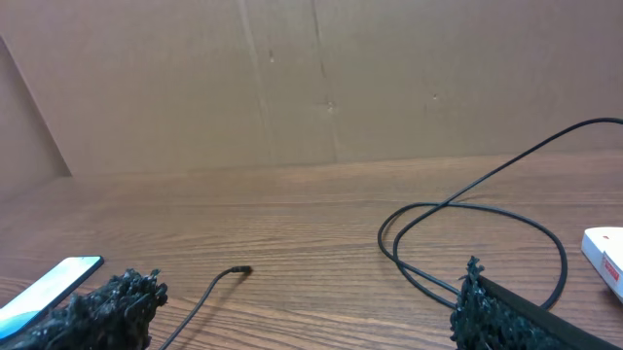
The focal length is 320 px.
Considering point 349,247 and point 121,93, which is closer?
point 349,247

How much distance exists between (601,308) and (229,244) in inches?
16.27

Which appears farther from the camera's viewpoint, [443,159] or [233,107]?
[233,107]

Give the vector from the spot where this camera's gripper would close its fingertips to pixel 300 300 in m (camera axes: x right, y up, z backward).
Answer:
(-0.009, -0.102, -0.244)

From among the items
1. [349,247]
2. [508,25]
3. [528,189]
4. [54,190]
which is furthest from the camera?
[54,190]

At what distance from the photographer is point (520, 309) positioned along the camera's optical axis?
2.75 inches

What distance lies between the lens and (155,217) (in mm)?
589

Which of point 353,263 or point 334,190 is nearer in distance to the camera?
point 353,263

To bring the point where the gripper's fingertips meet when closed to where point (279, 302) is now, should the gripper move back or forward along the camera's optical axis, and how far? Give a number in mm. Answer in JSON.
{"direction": "forward", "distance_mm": 247}

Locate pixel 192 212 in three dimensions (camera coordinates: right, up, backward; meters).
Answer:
(-0.213, -0.071, -0.576)

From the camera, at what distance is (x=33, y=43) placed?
2.524 feet

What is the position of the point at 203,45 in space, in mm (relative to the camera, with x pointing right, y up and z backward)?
(-213, 261, -639)

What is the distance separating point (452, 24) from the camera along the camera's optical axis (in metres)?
0.498

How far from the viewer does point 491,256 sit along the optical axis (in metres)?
0.344

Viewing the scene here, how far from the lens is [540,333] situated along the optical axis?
0.207 feet

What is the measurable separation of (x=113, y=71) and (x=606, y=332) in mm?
921

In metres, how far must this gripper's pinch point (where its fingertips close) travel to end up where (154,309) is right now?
0.048

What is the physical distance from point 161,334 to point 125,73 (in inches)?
24.58

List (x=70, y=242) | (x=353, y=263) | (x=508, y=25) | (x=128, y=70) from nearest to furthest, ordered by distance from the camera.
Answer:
(x=353, y=263) < (x=508, y=25) < (x=70, y=242) < (x=128, y=70)

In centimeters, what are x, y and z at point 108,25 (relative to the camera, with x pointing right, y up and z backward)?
(-44.1, 32.6, -68.8)

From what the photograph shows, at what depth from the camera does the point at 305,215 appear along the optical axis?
1.624ft

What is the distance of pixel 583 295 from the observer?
11.05 inches

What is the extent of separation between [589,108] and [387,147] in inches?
12.39

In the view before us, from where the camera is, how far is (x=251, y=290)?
0.367m

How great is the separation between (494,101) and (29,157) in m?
1.178

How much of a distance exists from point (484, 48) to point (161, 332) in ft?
1.950

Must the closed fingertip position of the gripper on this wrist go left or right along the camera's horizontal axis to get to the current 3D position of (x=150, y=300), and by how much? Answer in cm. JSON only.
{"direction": "left", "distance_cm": 4.6}
